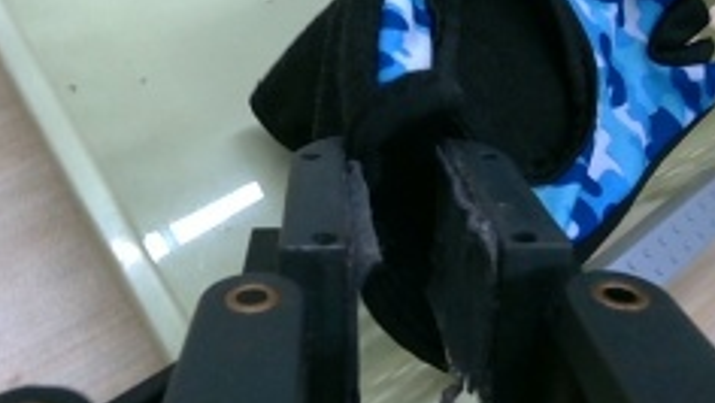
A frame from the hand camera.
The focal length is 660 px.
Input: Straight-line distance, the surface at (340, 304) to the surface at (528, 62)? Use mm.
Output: Close to 85 mm.
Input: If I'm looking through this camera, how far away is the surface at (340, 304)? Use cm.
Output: Roughly 7.5 cm from the viewpoint.
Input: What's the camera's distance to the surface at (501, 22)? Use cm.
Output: Its depth is about 13.6 cm.
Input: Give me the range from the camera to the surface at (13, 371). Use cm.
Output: About 17.4 cm.
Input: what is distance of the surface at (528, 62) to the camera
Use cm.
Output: 13.9 cm, roughly.
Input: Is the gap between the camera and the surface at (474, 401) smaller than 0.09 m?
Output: Nope.
